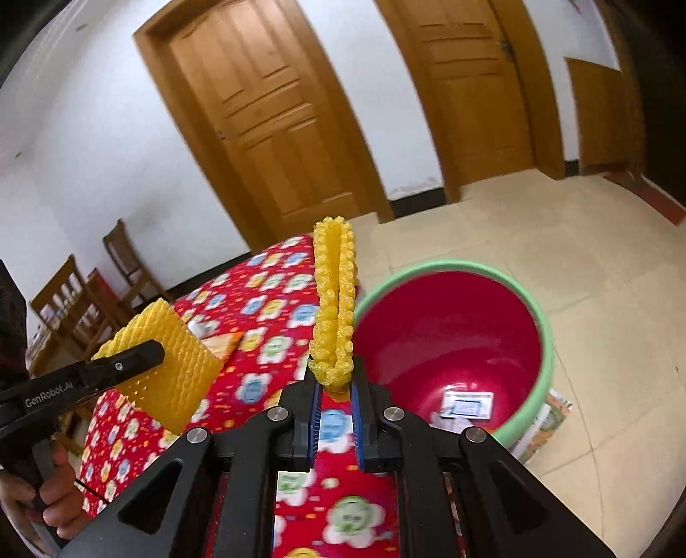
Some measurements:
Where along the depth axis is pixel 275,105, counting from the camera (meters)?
1.301
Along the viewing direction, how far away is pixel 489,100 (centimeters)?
116.4
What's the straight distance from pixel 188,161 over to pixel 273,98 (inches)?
26.1
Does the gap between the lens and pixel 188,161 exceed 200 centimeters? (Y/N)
N.
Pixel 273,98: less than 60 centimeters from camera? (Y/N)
N.
